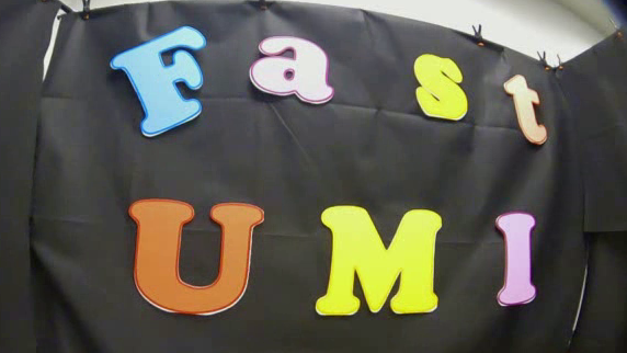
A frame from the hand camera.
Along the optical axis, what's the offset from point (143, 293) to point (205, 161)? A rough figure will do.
130 mm.
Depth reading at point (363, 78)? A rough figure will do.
923 mm.
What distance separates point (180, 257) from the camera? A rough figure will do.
703 mm.
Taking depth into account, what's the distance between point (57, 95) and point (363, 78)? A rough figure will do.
804 mm.
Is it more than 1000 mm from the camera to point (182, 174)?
No.
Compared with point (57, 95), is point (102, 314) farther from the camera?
No.
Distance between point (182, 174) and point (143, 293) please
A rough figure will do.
322 mm.
